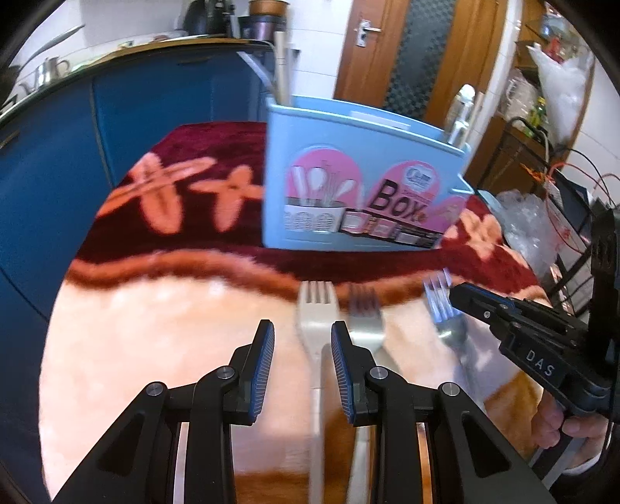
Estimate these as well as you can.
The camera is separated from the point at (179, 377) by 12 cm.
The estimated distance from the point at (370, 292) to the point at (457, 423) is 13 cm.
From the lens, the point at (199, 261) is about 17 cm away.
Of the point at (457, 423) and the point at (305, 242), the more remote from the camera is the point at (305, 242).
The point at (147, 126) is farther from the camera than the point at (258, 242) by 28 cm.
The distance of the point at (147, 126) from the point at (179, 377) is about 69 cm.
